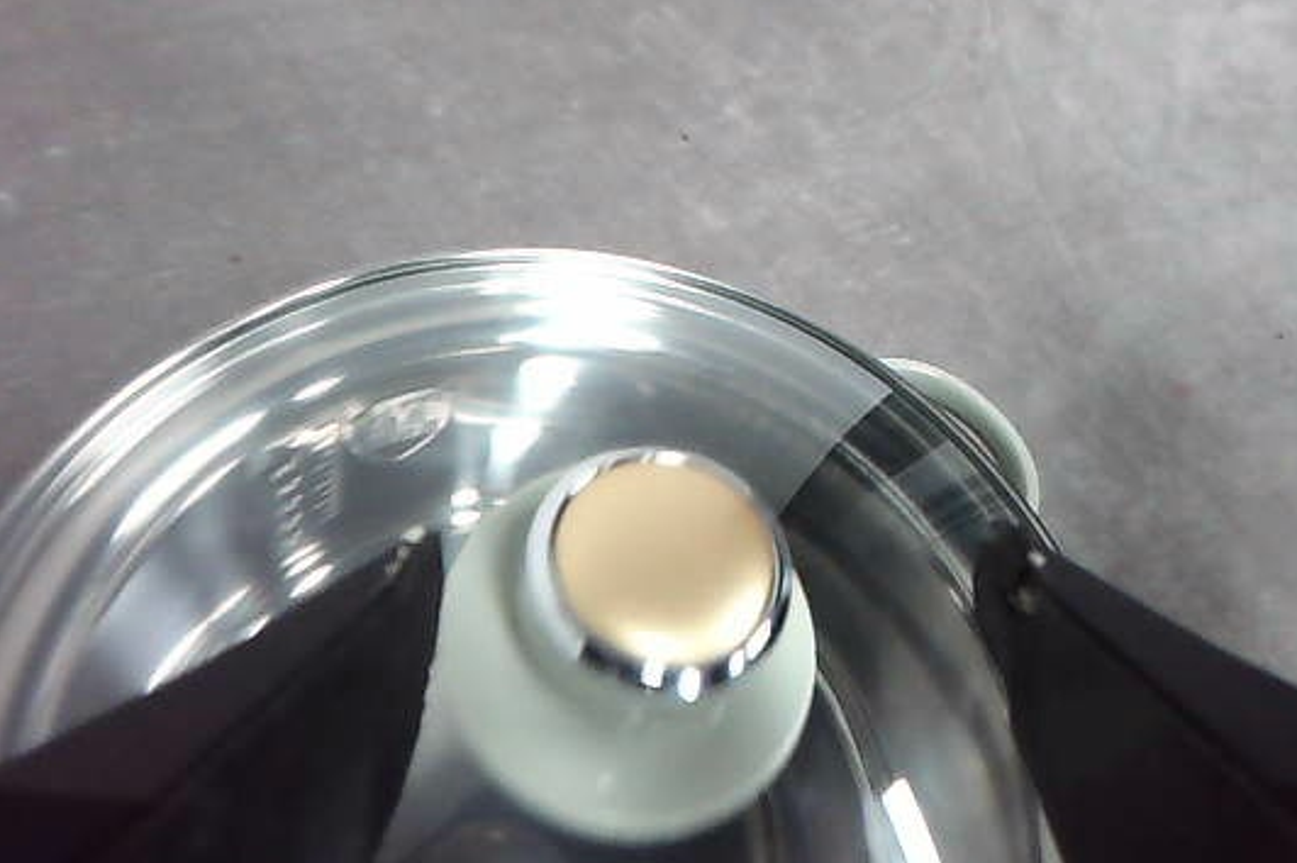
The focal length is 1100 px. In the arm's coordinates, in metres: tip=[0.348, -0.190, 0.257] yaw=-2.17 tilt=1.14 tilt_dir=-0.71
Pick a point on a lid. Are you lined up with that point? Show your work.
Lid: at (713, 686)
Spot straight below the gripper: (612, 804)
Offset right in the picture: about 0.012 m
Offset up in the picture: about 0.011 m
Picture right, in the arm's axes = (cos(yaw), sin(yaw)) = (cos(-2.17), sin(-2.17)) = (-0.564, -0.826)
Picture up, in the arm's axes = (-sin(yaw), cos(yaw)) = (0.826, -0.564)
Move = offset right * picture right + offset up * picture up = 0.012 * (-0.564, -0.826) + 0.011 * (0.826, -0.564) = (0.002, -0.016) m
Target = tip + move = (0.348, -0.190) + (0.002, -0.016) = (0.350, -0.206) m
Distance to move = sqrt(0.002^2 + (-0.016)^2) = 0.016 m
Lined up (within 0.02 m)? 0.016 < 0.02, so yes
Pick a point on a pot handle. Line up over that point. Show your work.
Pot handle: at (947, 388)
Spot straight below the gripper: (612, 804)
Offset right in the picture: about 0.097 m
Offset up in the picture: about 0.144 m
Picture right, in the arm's axes = (cos(yaw), sin(yaw)) = (cos(-2.17), sin(-2.17)) = (-0.564, -0.826)
Picture up, in the arm's axes = (-sin(yaw), cos(yaw)) = (0.826, -0.564)
Move = offset right * picture right + offset up * picture up = 0.097 * (-0.564, -0.826) + 0.144 * (0.826, -0.564) = (0.064, -0.161) m
Target = tip + move = (0.348, -0.190) + (0.064, -0.161) = (0.412, -0.351) m
Distance to move = sqrt(0.064^2 + (-0.161)^2) = 0.173 m
Lined up before the move (within 0.02 m)? 0.173 >= 0.02, so no
